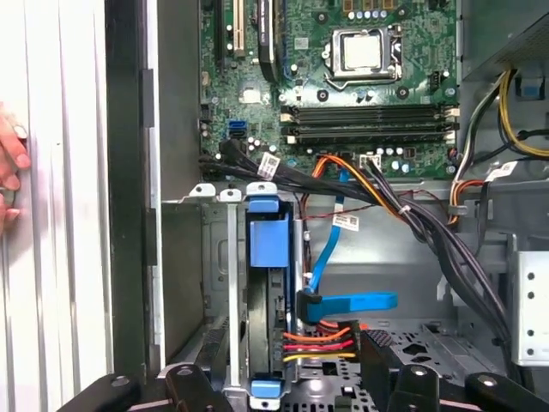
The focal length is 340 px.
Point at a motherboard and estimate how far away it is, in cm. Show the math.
Position in the image: (307, 79)
Edge pixels: (202, 89), (457, 89)
Apparent size = 457 - 202 = 255 px
True size ≈ 24.5 cm
Distance = focal length · true size / apparent size = 340 · 24.5 / 255 = 32.7 cm
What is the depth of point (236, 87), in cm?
33.5
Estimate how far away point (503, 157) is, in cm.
32.2
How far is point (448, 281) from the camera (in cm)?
22.6
